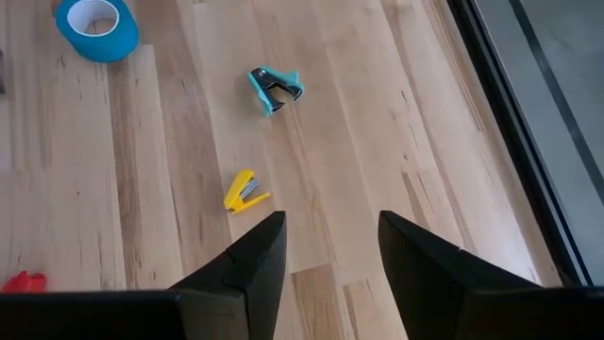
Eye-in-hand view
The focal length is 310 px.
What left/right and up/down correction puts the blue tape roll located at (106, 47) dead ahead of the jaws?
You'd go 20 cm left and 6 cm up.

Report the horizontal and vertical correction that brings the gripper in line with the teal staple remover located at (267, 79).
Shift it 5 cm left and 3 cm up.

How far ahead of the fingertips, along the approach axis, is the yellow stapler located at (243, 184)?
The yellow stapler located at (243, 184) is 15 cm ahead.

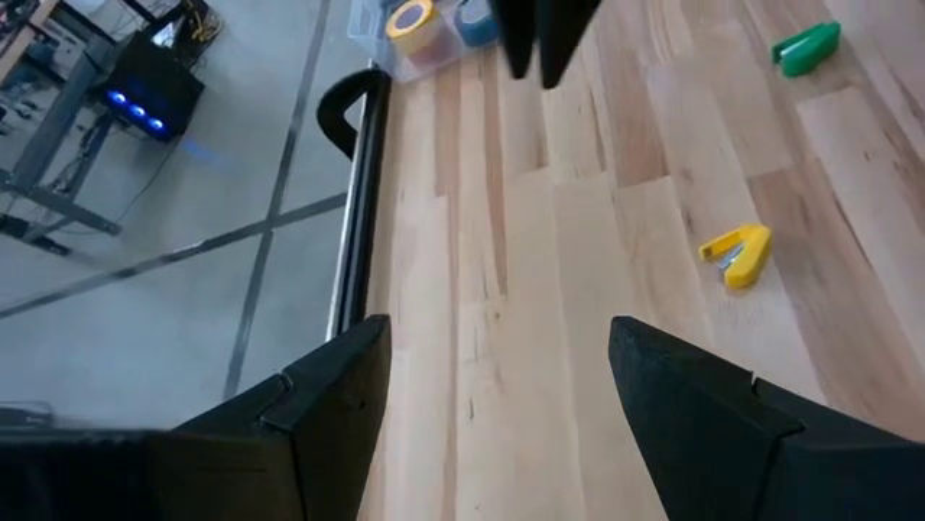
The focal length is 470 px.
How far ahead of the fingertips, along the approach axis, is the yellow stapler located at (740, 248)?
The yellow stapler located at (740, 248) is 18 cm ahead.

